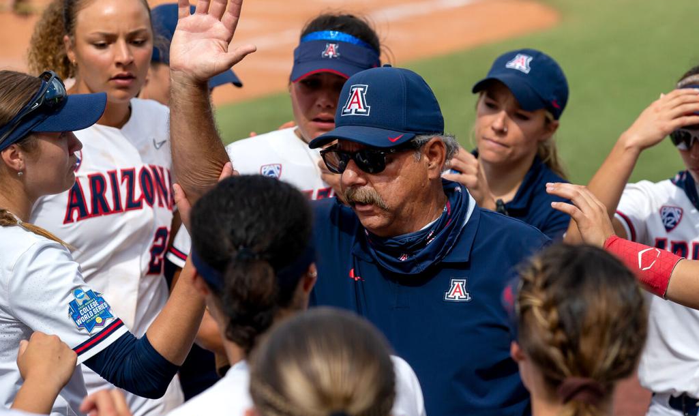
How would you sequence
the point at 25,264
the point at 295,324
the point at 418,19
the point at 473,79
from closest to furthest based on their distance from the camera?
the point at 295,324
the point at 25,264
the point at 473,79
the point at 418,19

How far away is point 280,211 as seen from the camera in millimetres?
3950

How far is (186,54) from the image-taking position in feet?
18.7

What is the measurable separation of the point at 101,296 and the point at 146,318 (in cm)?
184

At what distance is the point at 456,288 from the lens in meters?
5.25

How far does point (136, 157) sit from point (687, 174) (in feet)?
7.46

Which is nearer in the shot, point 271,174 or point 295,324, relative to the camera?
point 295,324

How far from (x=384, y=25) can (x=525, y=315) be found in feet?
76.5

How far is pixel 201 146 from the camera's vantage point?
5.67m

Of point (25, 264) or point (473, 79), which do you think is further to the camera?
point (473, 79)

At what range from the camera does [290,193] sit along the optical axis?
4.08 metres

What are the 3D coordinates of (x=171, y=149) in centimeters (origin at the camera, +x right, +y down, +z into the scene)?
(-59, -20, 582)

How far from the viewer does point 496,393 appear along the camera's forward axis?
508cm

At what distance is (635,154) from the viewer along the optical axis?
675 cm

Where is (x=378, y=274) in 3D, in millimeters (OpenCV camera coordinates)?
(91, 205, 5425)

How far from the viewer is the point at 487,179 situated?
7.94 metres

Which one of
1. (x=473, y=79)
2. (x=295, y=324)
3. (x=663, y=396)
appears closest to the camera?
(x=295, y=324)

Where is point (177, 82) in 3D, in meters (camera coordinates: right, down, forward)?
(-0.56, -0.41, 5.69)

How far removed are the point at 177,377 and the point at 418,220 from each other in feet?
6.82

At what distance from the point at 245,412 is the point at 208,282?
2.03 ft

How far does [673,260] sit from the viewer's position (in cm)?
539

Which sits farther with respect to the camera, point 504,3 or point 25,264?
point 504,3

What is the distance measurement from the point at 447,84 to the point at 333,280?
54.6ft
